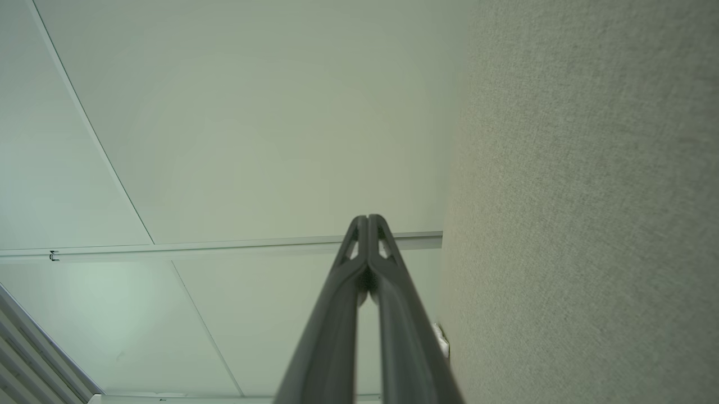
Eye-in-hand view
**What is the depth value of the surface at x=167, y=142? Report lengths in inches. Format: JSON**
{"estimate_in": 16.7}

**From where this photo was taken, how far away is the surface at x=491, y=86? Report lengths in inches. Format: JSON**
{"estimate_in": 8.8}

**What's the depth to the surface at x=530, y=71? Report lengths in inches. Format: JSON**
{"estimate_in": 6.9}

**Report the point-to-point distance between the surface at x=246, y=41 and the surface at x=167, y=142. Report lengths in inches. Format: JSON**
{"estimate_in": 8.1}

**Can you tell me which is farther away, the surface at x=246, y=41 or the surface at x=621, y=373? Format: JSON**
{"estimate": "surface at x=246, y=41"}

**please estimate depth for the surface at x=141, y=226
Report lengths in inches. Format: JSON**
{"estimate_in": 21.9}

